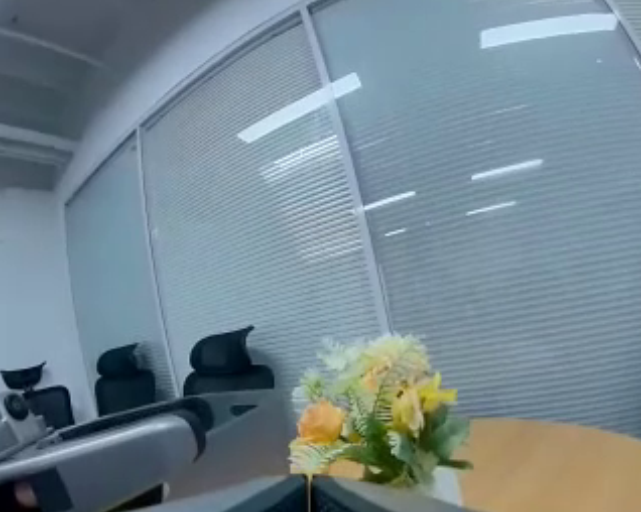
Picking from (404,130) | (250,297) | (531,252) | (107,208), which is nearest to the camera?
(531,252)

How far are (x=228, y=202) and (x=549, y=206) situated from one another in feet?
3.732

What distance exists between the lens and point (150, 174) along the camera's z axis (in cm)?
150.5

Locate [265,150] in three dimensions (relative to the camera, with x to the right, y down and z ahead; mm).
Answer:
(-215, -423, 1205)

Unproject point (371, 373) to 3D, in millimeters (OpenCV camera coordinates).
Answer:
(41, 91, 223)

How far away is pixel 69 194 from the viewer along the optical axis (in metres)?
1.898

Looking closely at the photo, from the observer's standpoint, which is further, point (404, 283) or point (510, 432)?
point (404, 283)

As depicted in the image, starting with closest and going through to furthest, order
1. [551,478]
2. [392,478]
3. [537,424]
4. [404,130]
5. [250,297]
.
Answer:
[392,478]
[551,478]
[537,424]
[404,130]
[250,297]

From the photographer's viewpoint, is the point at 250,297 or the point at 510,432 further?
the point at 250,297

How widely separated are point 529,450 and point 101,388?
6.297ft

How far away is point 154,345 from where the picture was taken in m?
1.400

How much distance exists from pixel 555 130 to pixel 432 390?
963 millimetres

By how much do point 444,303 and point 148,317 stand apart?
1.403 m

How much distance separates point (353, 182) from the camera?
1.032 metres

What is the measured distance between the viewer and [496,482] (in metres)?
0.373

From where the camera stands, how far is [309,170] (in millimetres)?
1114

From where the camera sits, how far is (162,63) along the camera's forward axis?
1549 millimetres

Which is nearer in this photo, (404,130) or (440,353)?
(440,353)

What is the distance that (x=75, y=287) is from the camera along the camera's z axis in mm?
1814

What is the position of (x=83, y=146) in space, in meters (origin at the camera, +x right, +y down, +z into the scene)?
(-1.672, -0.873, 1.875)

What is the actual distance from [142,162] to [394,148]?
132.7 cm

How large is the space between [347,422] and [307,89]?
122.3cm

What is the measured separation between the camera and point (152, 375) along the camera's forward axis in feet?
4.262
